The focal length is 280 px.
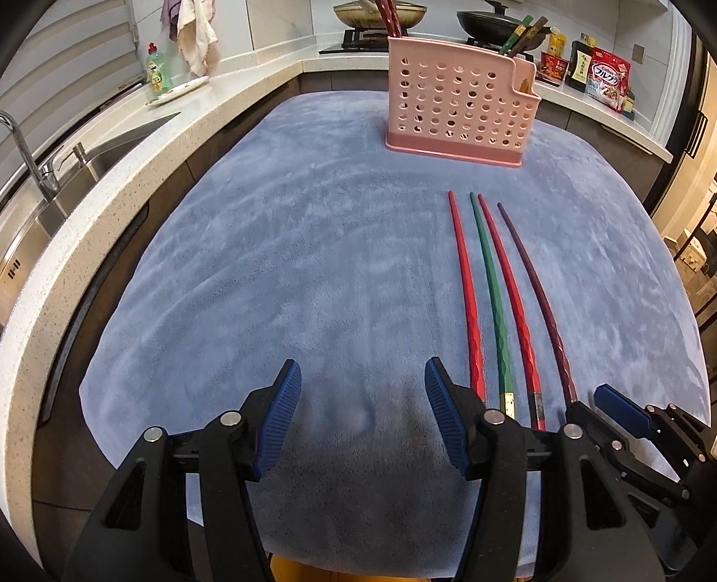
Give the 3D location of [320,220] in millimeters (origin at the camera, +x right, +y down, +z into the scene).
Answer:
(-33, -62, 242)

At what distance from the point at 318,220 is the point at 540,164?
334 mm

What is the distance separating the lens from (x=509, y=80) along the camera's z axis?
21.0 cm

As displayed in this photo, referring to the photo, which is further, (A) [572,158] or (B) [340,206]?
(A) [572,158]

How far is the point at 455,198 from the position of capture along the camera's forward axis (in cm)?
26.1

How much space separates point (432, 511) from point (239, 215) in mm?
288

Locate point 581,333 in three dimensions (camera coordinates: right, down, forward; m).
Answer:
(0.181, 0.035, 0.174)

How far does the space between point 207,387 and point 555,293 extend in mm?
277

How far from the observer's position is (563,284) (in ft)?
0.66

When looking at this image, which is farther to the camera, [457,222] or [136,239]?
[136,239]

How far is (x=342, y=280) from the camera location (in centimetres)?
20.6

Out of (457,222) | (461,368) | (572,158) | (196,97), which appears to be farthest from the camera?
(196,97)

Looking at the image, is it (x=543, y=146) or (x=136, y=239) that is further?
(x=543, y=146)

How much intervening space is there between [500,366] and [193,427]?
20.6cm

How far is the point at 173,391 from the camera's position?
0.520 ft

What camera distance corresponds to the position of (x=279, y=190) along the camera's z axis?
10.71 inches

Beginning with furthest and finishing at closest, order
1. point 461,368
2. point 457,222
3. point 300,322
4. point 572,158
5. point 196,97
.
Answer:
point 196,97
point 572,158
point 457,222
point 300,322
point 461,368

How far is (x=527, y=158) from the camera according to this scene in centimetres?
32.5

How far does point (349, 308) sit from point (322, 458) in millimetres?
101

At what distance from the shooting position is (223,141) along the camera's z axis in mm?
397

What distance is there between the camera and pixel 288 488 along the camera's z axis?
128 mm

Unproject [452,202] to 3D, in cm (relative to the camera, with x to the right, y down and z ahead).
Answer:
(9.1, -8.5, 25.3)

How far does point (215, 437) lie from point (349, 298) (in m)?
0.14
